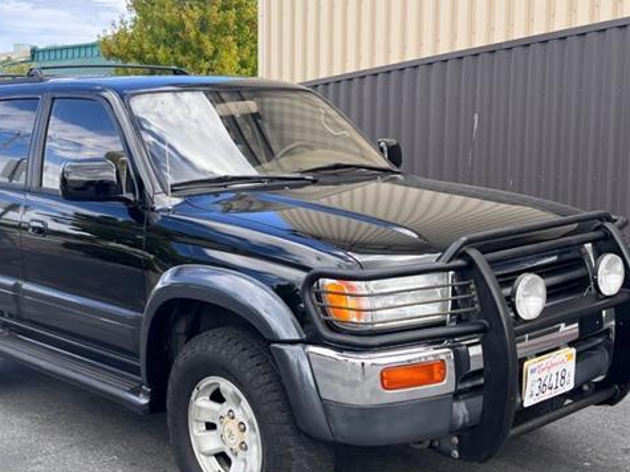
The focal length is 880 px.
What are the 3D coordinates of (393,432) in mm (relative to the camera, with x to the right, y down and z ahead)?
(281, 707, 3166)

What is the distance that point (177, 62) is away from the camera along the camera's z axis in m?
29.3

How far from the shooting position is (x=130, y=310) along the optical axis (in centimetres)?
410

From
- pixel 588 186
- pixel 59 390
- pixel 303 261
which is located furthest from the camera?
pixel 588 186

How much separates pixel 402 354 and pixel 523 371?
0.57 meters

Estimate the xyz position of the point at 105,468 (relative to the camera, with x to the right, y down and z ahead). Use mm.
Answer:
(-1043, 1159, 4353)

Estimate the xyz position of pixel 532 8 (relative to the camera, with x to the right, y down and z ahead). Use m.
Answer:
(2.21, -2.32, 9.12)

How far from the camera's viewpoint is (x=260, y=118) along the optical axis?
463cm

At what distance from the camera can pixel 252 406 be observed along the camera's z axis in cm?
342

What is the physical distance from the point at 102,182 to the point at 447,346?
1.77m

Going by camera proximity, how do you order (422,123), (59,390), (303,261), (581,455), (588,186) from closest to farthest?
1. (303,261)
2. (581,455)
3. (59,390)
4. (588,186)
5. (422,123)

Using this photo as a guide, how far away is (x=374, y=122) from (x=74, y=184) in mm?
7011

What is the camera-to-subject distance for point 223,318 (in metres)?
3.83

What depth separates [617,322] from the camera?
3.93m

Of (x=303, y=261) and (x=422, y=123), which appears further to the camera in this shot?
(x=422, y=123)

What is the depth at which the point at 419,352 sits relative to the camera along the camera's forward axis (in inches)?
125

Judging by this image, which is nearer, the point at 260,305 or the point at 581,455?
the point at 260,305

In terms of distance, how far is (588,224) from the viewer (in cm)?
392

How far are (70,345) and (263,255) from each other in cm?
168

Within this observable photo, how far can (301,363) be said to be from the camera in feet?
10.6

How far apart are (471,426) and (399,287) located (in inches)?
23.5

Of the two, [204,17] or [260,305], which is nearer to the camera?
[260,305]

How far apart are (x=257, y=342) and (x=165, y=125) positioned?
1.34 metres
